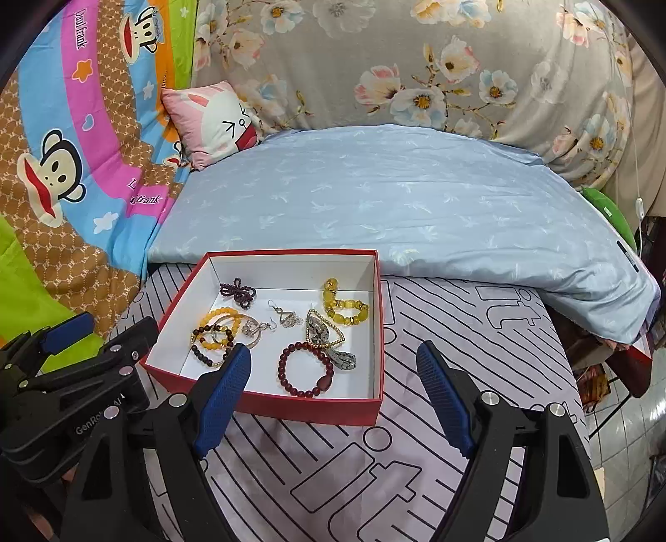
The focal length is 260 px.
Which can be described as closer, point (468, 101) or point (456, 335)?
point (456, 335)

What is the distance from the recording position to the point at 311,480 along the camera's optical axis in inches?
6.78

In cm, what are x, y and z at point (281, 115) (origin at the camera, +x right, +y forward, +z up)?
(-22.1, 90.3, 68.7)

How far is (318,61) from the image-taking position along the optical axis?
0.704m

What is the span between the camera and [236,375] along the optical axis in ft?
0.323

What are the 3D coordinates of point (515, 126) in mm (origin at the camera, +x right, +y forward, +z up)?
(727, 702, 616)

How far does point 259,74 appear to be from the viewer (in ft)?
2.471

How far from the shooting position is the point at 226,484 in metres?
0.164

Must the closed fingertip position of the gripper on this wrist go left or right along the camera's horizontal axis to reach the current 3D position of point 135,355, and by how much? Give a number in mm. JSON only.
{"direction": "left", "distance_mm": 111}

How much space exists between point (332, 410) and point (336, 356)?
0.080 meters

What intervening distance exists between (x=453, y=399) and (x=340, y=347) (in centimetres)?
20.7

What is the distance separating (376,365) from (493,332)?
0.553 ft

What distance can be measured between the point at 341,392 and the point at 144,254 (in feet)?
1.405

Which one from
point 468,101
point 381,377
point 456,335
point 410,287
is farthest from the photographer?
point 468,101

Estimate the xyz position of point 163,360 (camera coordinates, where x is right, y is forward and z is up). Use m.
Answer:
(-0.185, 0.225, -0.086)

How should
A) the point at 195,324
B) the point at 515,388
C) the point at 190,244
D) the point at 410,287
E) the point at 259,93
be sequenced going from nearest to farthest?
the point at 515,388, the point at 195,324, the point at 410,287, the point at 190,244, the point at 259,93

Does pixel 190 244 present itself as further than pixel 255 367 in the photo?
Yes

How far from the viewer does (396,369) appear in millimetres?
250

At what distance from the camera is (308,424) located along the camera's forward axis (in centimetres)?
21.2

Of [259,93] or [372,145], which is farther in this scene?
[259,93]

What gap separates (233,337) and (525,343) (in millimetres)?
357

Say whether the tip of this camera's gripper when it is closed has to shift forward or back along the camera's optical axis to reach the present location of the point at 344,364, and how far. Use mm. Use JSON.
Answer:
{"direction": "forward", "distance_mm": 123}

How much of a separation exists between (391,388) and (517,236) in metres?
0.353

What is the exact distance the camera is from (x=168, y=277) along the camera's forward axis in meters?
0.384

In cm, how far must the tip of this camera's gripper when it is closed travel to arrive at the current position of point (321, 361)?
14.3

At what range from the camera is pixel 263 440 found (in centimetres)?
20.1

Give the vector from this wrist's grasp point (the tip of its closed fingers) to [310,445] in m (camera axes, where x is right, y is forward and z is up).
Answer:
(-0.022, 0.068, -0.111)
